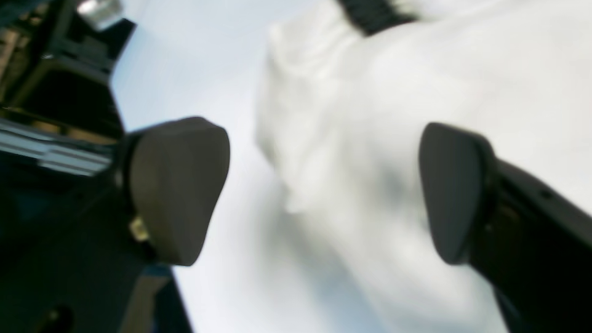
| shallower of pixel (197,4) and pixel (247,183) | Pixel (247,183). |
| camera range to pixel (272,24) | 403 millimeters. |
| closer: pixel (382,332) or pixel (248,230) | Pixel (382,332). |
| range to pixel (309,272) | 266 millimeters. |
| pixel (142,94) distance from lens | 628 millimeters. |
